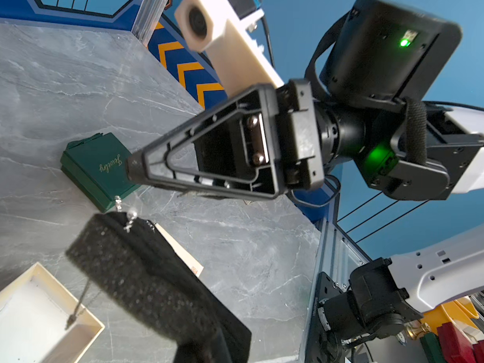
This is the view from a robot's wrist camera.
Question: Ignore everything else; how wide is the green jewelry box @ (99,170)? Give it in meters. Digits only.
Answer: 0.097

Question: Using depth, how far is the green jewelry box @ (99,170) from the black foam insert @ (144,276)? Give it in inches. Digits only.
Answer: 11.6

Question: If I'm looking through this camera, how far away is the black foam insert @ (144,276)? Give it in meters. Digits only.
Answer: 0.076

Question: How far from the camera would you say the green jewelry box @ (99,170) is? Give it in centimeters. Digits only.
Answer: 34.2

